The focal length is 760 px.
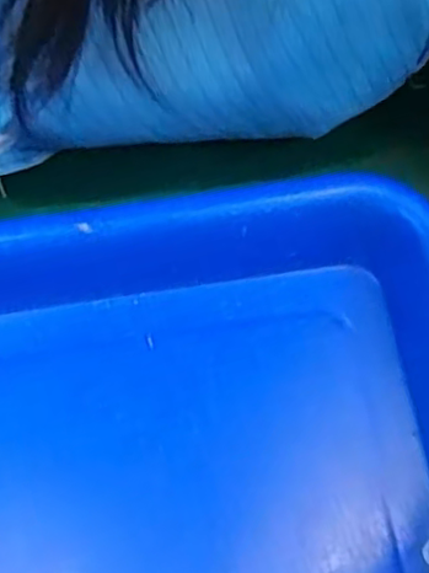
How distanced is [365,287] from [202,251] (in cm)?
5.3

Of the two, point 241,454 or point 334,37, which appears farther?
point 241,454

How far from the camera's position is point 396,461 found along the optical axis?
0.22m

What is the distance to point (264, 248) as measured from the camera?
0.781 ft

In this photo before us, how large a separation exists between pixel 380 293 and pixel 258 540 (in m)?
0.08

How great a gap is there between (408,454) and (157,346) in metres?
0.08

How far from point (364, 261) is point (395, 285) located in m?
0.01

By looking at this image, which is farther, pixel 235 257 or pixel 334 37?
pixel 235 257

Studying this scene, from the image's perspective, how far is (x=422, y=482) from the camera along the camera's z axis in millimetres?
212

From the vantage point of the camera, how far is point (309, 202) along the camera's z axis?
235 millimetres

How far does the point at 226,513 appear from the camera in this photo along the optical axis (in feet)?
0.73

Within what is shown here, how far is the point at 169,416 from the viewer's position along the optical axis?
0.761ft

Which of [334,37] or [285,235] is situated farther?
[285,235]

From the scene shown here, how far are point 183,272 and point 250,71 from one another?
6.7 cm

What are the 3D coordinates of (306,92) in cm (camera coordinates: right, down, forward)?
(2.7, -5.6, 21.8)

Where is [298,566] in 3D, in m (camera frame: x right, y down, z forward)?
(0.023, 0.077, 0.211)

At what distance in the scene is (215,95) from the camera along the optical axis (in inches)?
8.56

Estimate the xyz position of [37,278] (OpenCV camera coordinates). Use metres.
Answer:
(-0.055, -0.003, 0.245)

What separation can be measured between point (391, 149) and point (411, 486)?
4.83 inches

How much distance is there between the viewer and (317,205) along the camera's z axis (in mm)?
234

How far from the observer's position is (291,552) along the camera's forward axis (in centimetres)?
21.3
